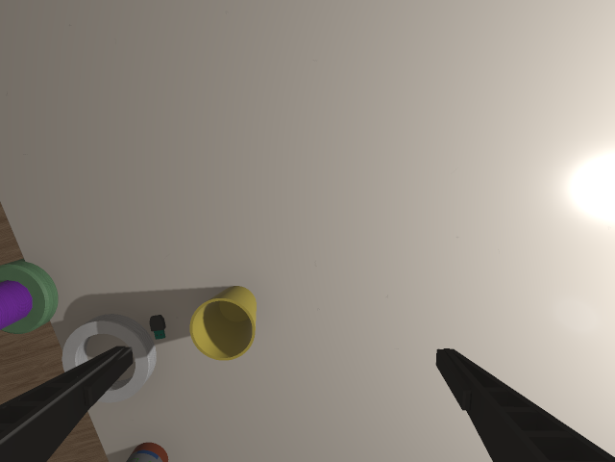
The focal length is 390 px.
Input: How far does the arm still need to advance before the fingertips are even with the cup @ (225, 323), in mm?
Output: 351 millimetres
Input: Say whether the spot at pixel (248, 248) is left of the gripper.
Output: Yes
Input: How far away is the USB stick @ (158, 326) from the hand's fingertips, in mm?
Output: 431 millimetres
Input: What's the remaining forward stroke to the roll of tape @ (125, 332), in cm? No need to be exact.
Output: 34 centimetres
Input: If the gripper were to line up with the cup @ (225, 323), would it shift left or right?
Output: Left
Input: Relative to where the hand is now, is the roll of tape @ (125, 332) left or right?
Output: Left
